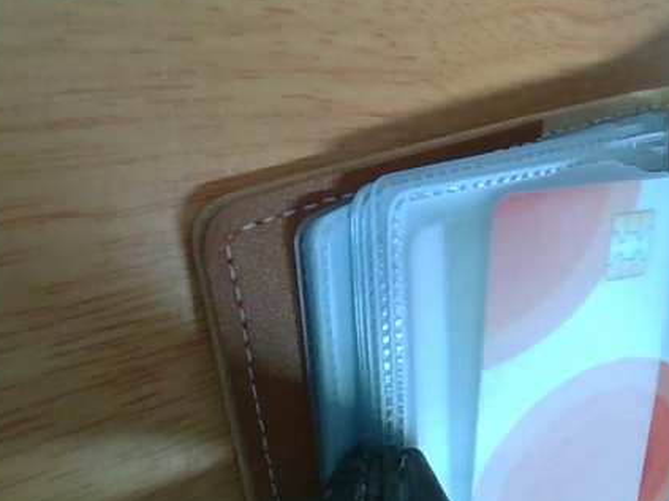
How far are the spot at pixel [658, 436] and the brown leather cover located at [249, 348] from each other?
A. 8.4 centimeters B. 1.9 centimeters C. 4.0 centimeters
A.
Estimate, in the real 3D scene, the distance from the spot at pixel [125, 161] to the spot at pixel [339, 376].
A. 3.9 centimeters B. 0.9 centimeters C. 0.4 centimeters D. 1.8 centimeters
A.
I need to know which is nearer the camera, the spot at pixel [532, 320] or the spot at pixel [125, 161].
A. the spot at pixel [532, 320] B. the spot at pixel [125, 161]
B.
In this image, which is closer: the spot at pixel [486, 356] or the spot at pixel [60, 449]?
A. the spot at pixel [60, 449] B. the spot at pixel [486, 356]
A.
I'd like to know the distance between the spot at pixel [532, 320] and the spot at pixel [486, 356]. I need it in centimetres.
0.9 centimeters
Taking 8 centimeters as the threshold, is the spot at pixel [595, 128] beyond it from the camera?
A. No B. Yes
B.
